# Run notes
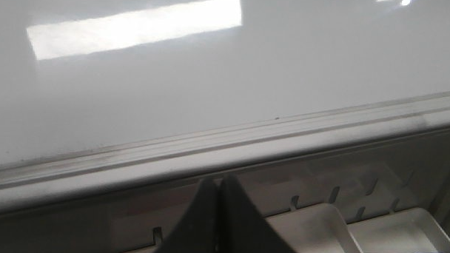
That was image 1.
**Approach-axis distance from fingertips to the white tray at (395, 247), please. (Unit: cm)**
Approximately 20.0 centimeters

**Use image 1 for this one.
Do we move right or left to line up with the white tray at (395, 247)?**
Right

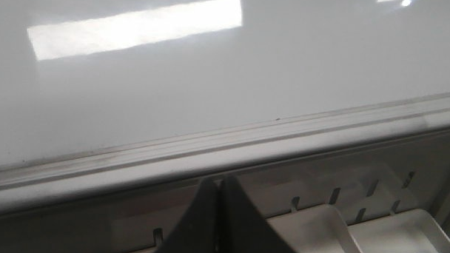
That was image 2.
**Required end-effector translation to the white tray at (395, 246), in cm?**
Right 18.3 centimeters, down 19.8 centimeters, forward 20.2 centimeters

